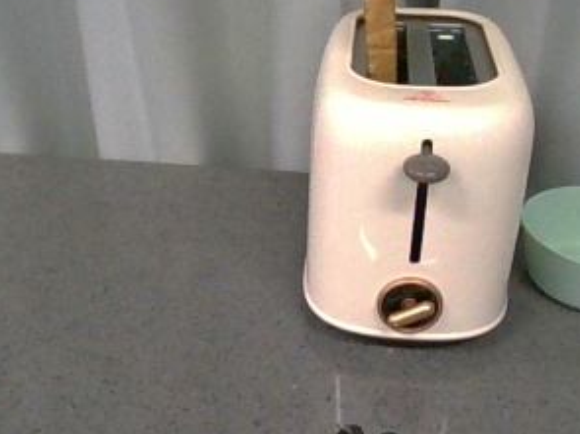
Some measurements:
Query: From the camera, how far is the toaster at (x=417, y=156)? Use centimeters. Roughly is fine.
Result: around 41 cm
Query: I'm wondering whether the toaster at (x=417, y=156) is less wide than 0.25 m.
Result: yep
